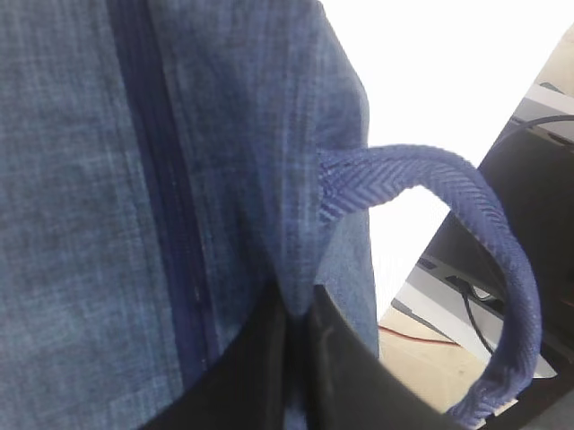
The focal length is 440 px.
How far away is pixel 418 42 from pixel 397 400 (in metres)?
0.27

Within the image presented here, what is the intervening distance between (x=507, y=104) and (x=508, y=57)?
30mm

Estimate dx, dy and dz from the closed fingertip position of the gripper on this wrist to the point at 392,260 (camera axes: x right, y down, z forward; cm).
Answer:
(7.4, 0.8, 20.2)

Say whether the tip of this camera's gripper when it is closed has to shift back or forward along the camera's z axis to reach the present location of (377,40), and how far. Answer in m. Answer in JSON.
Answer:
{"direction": "forward", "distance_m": 0.166}

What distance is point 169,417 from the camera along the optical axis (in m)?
0.06

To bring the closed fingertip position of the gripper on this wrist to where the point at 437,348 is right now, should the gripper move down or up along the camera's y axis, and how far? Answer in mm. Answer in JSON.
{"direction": "down", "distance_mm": 380}

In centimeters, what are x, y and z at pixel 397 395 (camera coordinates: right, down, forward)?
(1.7, 3.1, 7.0)

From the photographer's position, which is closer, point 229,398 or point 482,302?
point 229,398

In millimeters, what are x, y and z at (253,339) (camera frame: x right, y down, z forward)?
(-7, 27, 88)

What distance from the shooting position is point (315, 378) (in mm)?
80

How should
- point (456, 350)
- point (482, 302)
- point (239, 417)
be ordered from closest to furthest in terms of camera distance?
1. point (239, 417)
2. point (482, 302)
3. point (456, 350)

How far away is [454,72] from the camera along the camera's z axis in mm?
296

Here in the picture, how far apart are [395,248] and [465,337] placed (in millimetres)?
460

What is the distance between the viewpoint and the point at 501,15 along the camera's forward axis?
0.29 meters

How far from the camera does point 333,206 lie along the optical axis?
0.12 meters

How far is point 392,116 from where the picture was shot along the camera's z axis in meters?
0.30

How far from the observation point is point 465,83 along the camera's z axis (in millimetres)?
298

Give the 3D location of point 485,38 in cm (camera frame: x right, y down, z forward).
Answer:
(13.1, -10.7, 29.3)

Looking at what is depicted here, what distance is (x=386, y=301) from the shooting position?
1.073 feet

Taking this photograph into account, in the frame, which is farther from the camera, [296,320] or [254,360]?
[296,320]

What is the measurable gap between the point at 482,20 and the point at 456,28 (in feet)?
0.06

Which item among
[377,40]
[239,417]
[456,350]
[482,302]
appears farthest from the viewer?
[456,350]

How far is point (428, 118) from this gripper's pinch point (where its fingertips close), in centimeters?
22.3

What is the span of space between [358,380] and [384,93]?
248 mm

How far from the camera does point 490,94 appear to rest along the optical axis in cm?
30.2

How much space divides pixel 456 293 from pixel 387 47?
0.52m

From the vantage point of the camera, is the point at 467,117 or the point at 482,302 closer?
the point at 467,117
